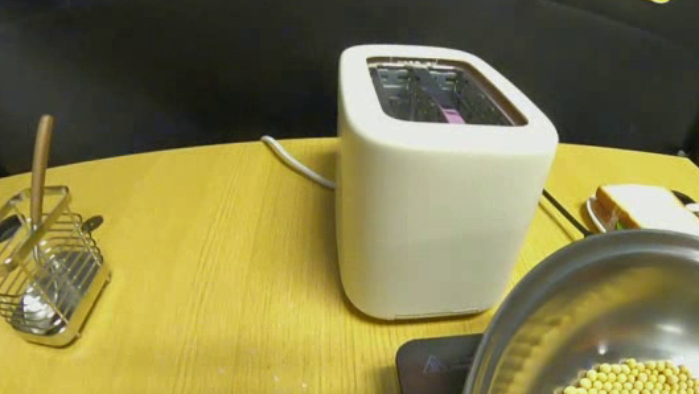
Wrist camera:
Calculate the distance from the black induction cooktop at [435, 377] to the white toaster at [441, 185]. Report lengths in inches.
4.7 in
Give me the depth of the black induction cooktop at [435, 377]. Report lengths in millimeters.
214 mm
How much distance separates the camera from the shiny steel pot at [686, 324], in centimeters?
18.8 cm
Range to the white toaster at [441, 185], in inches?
8.7 in
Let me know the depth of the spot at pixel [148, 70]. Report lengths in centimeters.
55.8 cm
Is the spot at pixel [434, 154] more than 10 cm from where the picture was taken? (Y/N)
Y
